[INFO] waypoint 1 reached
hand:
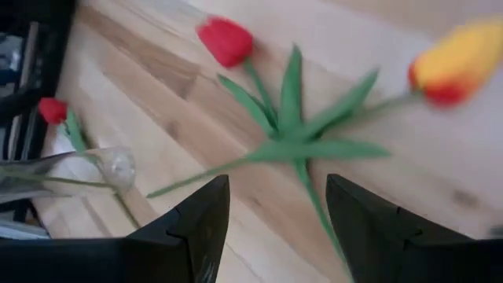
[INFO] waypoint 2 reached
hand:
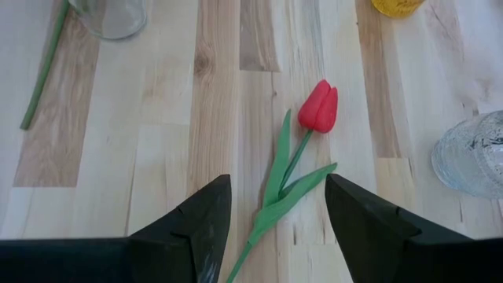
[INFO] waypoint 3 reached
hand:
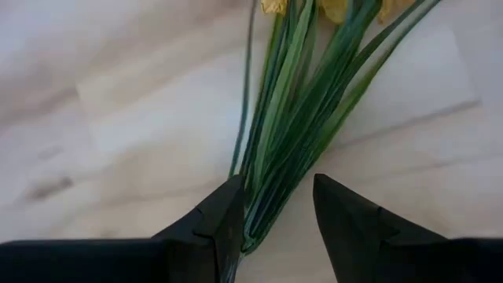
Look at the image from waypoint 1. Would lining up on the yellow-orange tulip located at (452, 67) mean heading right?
Yes.

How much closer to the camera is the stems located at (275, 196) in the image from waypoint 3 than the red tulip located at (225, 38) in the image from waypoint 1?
8.1 cm.

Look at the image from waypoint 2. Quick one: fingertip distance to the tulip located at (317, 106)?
Roughly 12.6 cm.

